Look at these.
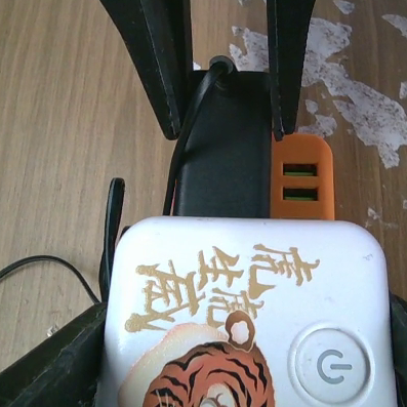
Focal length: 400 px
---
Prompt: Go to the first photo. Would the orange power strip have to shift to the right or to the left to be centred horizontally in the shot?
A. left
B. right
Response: A

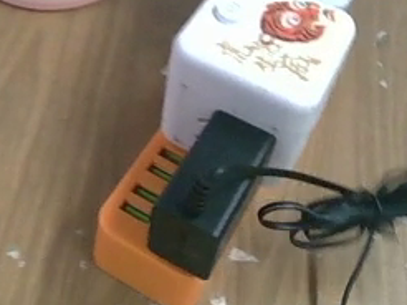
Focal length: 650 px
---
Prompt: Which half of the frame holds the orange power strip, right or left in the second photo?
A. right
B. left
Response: B

